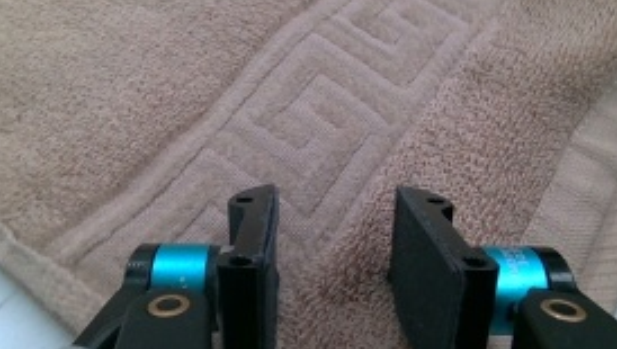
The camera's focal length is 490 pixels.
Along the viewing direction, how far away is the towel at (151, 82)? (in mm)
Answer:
143
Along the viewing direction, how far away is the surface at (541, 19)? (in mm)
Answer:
170
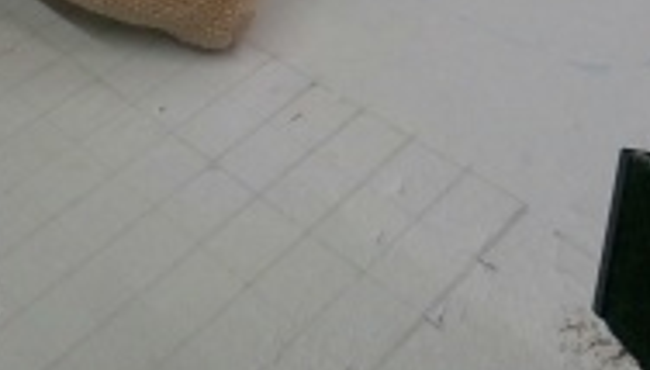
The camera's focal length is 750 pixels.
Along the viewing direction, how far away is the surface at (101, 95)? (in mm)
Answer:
247
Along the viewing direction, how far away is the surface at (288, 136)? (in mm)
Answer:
237
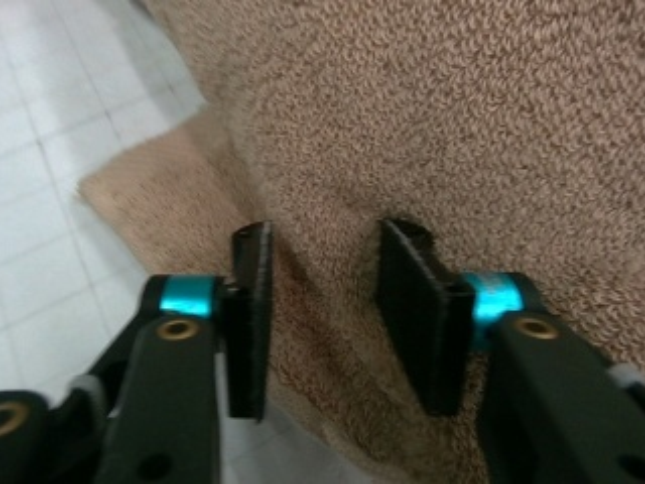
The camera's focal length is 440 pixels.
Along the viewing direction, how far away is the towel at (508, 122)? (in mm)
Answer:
90
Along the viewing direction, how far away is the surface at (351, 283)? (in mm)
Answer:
99
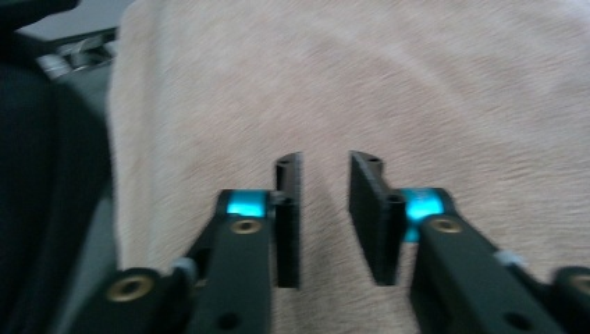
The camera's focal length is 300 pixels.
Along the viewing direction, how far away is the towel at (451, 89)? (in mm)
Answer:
177
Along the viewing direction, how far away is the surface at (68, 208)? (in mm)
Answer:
203
